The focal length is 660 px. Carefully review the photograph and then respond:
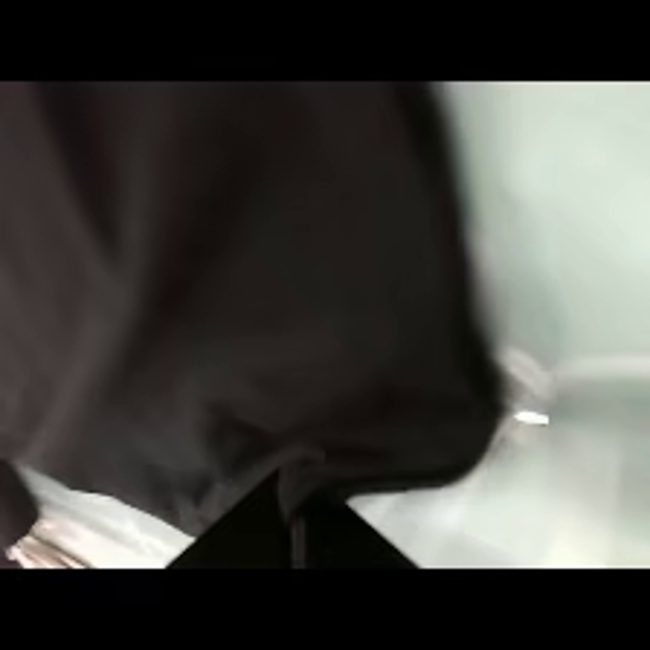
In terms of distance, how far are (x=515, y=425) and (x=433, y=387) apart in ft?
0.07

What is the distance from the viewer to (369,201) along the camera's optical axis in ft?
0.47

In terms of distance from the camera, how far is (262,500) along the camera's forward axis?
16.9 centimetres

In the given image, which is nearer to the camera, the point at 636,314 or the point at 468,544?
the point at 636,314

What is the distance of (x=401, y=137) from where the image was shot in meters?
0.13

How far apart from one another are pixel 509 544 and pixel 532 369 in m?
0.06

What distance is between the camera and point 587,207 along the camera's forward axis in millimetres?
115

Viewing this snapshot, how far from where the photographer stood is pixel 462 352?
152 millimetres

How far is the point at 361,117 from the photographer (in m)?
0.13

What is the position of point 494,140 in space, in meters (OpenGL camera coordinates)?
(0.038, 0.039, -0.119)

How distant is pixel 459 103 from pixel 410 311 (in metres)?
0.05

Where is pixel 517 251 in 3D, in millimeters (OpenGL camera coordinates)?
(46, 21, -128)

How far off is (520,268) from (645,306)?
2.3 centimetres

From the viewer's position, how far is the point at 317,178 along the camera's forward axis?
0.15 meters

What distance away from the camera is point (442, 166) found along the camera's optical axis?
0.13m

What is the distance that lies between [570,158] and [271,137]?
0.214 ft

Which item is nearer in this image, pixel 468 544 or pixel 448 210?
pixel 448 210

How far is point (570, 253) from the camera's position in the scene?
12.2cm

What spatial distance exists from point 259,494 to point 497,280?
8.1 cm

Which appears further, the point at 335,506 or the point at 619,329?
the point at 335,506

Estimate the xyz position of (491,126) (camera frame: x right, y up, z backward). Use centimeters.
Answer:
(3.7, 4.1, -11.7)
